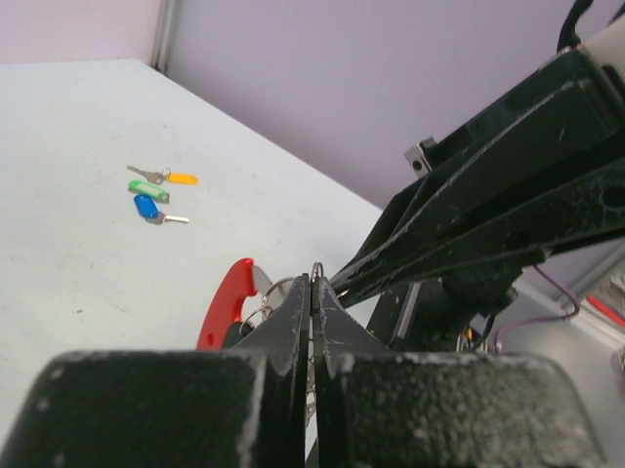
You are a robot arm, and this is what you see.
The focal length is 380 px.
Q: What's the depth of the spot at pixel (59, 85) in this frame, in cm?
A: Approximately 62.6 centimetres.
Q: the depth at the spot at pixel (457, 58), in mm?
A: Approximately 663 millimetres.
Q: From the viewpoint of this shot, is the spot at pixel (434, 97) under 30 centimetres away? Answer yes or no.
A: No.
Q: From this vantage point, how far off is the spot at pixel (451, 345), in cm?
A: Approximately 51.0 centimetres.
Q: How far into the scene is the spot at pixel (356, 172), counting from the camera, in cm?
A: Approximately 82.3 centimetres.
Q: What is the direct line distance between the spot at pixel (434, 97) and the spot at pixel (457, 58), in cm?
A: Approximately 7.4 centimetres.
